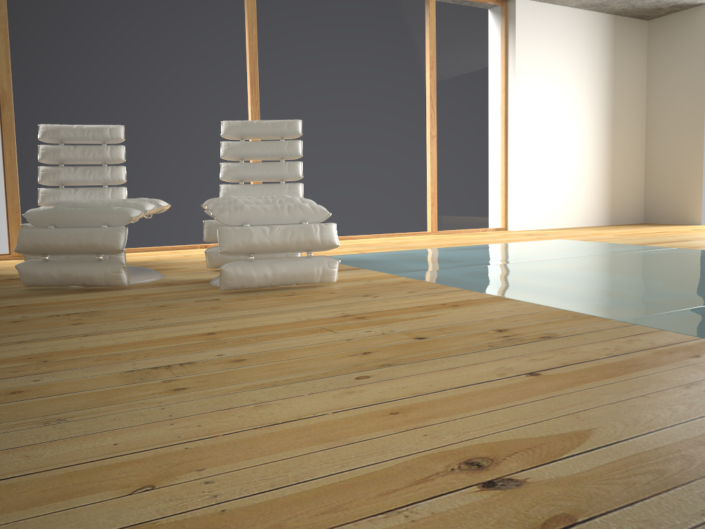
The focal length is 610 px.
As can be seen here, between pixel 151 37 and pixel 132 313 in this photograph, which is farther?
pixel 151 37

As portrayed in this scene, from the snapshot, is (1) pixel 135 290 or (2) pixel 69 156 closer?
(1) pixel 135 290

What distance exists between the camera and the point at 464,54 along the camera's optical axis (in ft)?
20.7

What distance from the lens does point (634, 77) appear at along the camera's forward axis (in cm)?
733

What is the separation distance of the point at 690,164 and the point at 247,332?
6683mm

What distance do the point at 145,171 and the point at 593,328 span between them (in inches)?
156

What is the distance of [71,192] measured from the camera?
4176mm

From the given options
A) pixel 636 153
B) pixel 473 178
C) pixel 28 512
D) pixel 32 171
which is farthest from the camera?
pixel 636 153

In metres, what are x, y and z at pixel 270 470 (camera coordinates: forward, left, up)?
(0.97, 0.13, -0.36)

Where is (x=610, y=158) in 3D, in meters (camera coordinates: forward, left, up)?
(7.23, -3.06, 1.04)

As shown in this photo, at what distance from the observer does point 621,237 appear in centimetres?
548

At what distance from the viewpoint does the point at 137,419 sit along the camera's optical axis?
1214 mm

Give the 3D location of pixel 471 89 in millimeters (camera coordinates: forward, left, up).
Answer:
(6396, -1245, 1637)

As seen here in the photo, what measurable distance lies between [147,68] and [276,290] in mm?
2920

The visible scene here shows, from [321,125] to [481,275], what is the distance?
2902mm

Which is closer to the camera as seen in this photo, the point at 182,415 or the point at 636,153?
the point at 182,415

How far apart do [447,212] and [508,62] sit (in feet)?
5.82

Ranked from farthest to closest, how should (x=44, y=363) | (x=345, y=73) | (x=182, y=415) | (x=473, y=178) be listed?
1. (x=473, y=178)
2. (x=345, y=73)
3. (x=44, y=363)
4. (x=182, y=415)

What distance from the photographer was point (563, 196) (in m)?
6.91

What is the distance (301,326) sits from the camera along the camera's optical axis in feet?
6.70

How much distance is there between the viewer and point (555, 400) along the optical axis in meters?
1.27

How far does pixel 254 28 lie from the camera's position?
525 centimetres

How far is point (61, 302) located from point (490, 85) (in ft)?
16.8
